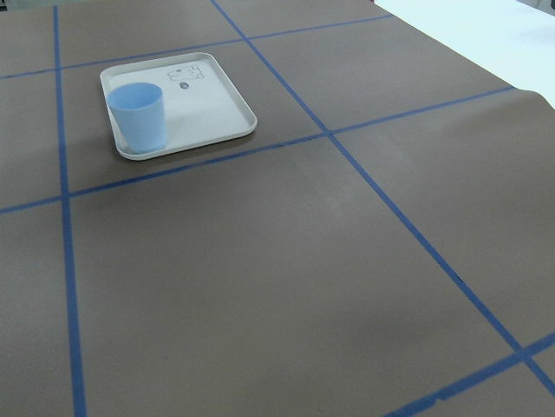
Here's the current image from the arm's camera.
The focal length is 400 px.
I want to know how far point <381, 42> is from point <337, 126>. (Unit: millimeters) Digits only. 366
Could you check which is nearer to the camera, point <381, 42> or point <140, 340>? point <140, 340>
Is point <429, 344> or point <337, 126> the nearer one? point <429, 344>
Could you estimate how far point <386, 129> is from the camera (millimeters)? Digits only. 659
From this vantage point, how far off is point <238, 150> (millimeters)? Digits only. 615
